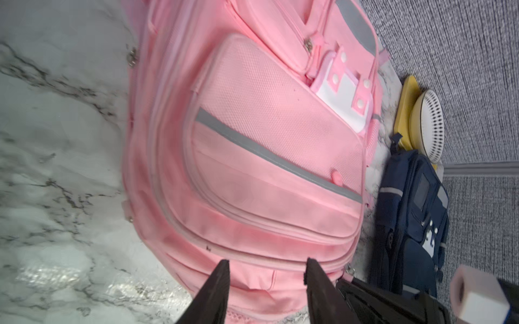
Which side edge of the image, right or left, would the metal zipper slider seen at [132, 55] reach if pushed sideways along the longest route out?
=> right
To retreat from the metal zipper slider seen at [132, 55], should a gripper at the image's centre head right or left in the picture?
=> right
